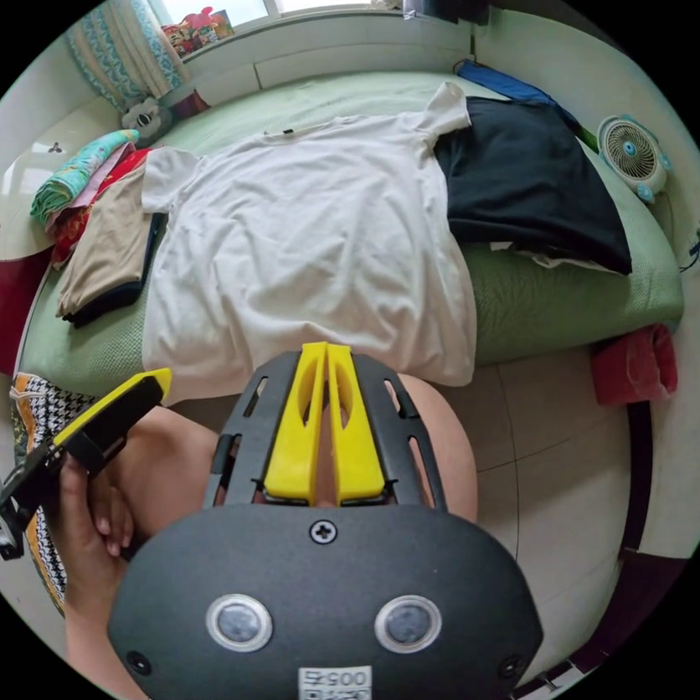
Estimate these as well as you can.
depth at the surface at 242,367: 26.7 cm
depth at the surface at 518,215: 18.7 cm
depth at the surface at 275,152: 36.2 cm
